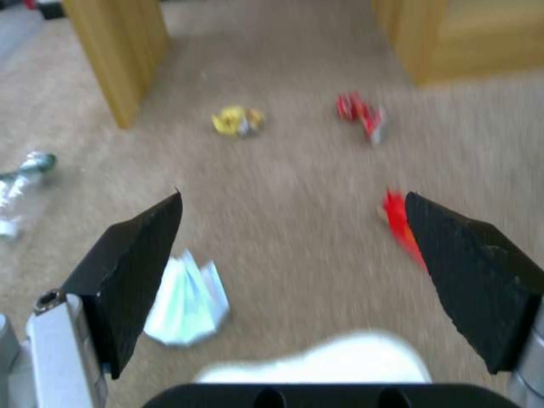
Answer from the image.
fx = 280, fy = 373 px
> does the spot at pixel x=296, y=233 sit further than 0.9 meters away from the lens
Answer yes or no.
No
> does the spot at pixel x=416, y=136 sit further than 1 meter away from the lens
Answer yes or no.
No
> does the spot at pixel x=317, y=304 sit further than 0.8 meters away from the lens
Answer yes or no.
No
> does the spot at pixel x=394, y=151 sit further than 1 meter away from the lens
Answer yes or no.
No
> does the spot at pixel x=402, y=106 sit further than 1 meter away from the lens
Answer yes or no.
No
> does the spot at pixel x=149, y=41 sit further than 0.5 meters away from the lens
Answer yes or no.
Yes
